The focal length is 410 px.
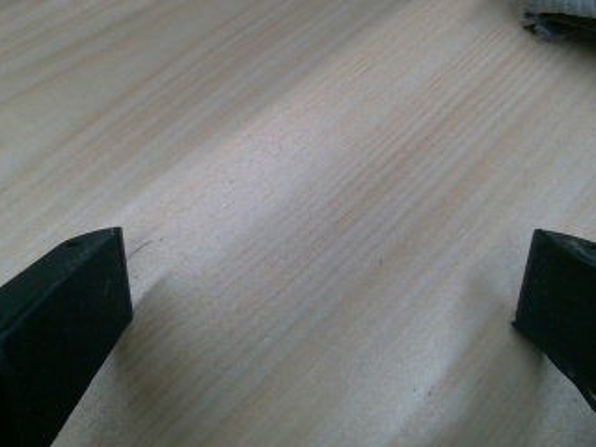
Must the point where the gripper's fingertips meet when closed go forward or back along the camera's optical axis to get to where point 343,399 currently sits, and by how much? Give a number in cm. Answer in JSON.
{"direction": "back", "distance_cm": 2.4}

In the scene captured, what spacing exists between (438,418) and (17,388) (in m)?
0.080

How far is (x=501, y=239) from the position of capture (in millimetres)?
108

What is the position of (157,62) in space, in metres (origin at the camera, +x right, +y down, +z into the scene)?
(-0.047, -0.054, 0.134)

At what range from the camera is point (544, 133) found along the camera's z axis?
0.123 meters

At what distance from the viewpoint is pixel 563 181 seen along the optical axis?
116mm

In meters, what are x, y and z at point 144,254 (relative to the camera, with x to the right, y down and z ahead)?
(-0.040, 0.008, 0.104)

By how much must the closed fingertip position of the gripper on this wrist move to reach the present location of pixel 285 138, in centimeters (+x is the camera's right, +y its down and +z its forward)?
(-1.0, -3.3, 0.7)

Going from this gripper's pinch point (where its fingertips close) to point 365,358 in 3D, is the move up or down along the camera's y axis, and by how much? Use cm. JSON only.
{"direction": "down", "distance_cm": 2.4}

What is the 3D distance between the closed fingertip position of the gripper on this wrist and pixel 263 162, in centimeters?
3.0

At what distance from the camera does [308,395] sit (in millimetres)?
90

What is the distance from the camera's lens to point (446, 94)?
5.10 inches

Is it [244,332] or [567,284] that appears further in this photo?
[244,332]

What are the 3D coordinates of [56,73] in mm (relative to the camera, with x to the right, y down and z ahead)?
(-80, -50, 132)

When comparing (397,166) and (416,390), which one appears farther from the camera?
(397,166)

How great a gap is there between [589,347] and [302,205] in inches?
2.72

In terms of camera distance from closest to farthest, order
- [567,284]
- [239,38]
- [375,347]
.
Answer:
[567,284] < [375,347] < [239,38]

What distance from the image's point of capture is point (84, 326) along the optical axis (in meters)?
0.069

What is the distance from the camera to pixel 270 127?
0.403 feet

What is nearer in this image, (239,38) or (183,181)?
(183,181)

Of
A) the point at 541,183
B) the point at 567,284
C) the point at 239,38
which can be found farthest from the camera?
the point at 239,38

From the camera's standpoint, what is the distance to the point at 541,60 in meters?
0.137

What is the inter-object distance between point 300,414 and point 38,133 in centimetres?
11.1

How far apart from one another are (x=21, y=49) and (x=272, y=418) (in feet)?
0.478

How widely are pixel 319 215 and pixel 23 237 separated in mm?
80

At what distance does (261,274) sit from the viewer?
0.103 metres

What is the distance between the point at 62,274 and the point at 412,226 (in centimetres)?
8.2
